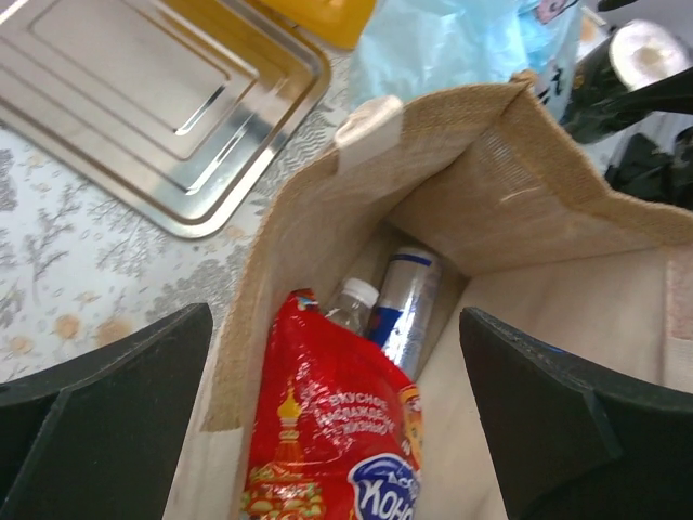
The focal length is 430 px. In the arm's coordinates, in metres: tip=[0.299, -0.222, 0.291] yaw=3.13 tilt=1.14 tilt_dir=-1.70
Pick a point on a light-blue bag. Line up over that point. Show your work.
Light-blue bag: at (419, 48)
Where the gripper would land: (279, 343)
Offset right in the image: about 0.062 m
Offset up in the image: about 0.165 m
Image right, in the arm's axes = (cos(yaw), sin(yaw)) = (cos(3.13), sin(3.13)) = (-1.000, 0.012)
Image up, in the arm's axes = (-sin(yaw), cos(yaw)) = (-0.012, -1.000)
Move = offset right * image right + offset up * image up = 0.062 * (-1.000, 0.012) + 0.165 * (-0.012, -1.000) = (-0.064, -0.164) m
New position = tip + move = (0.299, -0.222) + (-0.064, -0.164) = (0.235, -0.386) m
Length of the move = sqrt((-0.064)^2 + (-0.164)^2) = 0.176 m
Lined up before the move (within 0.02 m)? 0.176 >= 0.02, so no
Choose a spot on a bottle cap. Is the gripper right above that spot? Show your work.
Bottle cap: at (360, 289)
Where the gripper would land: (279, 343)
Offset right in the image: about 0.077 m
Offset up in the image: about 0.053 m
Image right, in the arm's axes = (cos(yaw), sin(yaw)) = (cos(3.13), sin(3.13)) = (-1.000, 0.012)
Image up, in the arm's axes = (-sin(yaw), cos(yaw)) = (-0.012, -1.000)
Move = offset right * image right + offset up * image up = 0.077 * (-1.000, 0.012) + 0.053 * (-0.012, -1.000) = (-0.078, -0.052) m
New position = tip + move = (0.299, -0.222) + (-0.078, -0.052) = (0.221, -0.274) m
Length of the move = sqrt((-0.078)^2 + (-0.052)^2) = 0.094 m
Lined up (within 0.02 m)? 0.094 >= 0.02, so no
